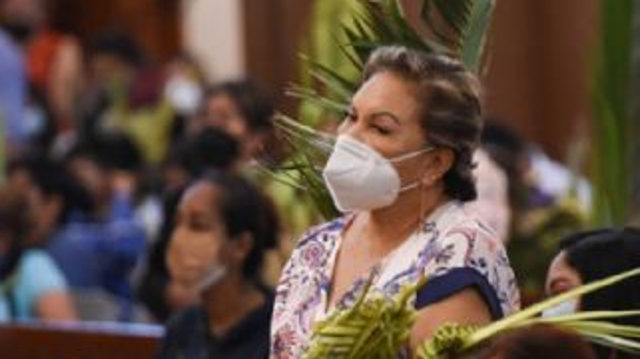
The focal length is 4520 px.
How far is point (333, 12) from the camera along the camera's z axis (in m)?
12.2

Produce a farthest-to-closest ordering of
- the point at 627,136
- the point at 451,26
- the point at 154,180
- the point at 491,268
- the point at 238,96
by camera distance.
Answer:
the point at 154,180 → the point at 238,96 → the point at 627,136 → the point at 451,26 → the point at 491,268

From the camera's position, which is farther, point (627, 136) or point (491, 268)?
point (627, 136)

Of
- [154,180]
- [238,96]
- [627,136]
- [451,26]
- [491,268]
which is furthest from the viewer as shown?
[154,180]

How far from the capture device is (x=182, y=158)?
14.1m

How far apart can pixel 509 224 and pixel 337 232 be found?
17.9 ft

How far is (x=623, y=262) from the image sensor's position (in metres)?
8.26

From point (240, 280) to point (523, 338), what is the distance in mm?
3332

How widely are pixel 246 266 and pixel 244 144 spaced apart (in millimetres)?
3964

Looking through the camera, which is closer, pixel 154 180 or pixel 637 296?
pixel 637 296

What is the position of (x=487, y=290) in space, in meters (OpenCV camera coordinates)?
(0.29, 0.19, 7.72)

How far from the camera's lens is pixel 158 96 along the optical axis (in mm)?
23284

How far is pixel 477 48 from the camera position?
9.32 m

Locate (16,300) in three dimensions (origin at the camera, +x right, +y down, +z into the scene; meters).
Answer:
(-0.95, 0.38, 14.12)

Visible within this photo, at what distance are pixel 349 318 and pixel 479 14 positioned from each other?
74.1 inches

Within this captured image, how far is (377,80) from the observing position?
7901 millimetres

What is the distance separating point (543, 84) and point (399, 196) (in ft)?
31.1

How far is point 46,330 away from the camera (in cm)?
1250

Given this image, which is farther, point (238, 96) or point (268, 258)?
point (238, 96)

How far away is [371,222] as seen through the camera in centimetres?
798

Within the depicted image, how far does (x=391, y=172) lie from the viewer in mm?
7719

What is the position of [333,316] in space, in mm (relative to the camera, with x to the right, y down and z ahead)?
(23, 229, 7582)

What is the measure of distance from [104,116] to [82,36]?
6655 millimetres
